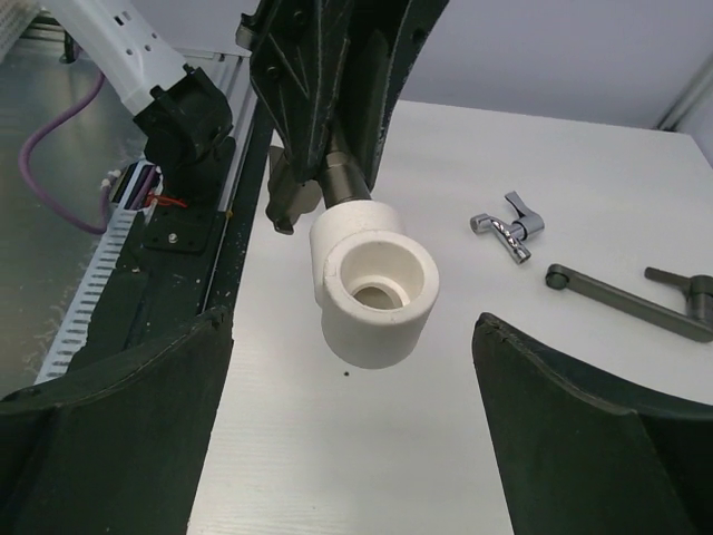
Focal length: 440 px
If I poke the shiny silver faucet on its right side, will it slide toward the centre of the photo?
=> yes
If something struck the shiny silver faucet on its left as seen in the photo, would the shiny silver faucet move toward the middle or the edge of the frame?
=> the edge
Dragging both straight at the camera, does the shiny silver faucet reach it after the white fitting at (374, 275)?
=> yes
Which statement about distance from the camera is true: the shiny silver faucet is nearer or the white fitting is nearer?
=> the white fitting is nearer
